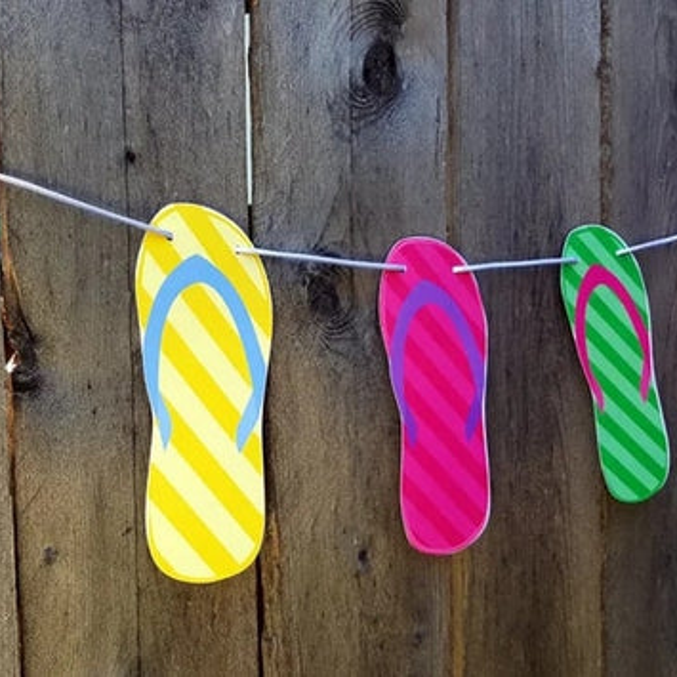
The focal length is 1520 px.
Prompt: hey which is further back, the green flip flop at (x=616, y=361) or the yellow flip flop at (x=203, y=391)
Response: green flip flop

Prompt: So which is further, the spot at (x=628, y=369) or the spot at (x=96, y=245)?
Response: spot at (x=628, y=369)

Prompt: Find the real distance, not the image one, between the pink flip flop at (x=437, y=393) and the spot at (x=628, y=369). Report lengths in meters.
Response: 0.170

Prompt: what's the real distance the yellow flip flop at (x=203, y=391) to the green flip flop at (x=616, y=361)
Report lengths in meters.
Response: 0.321

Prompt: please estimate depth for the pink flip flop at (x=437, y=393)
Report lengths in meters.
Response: 0.938

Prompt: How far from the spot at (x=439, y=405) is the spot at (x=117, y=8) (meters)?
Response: 0.310

